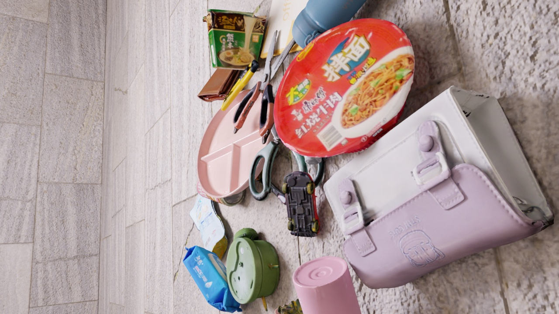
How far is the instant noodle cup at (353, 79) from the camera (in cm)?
50.6
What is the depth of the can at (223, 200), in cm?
88.5
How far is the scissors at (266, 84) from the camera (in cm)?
72.0
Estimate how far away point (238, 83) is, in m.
0.78
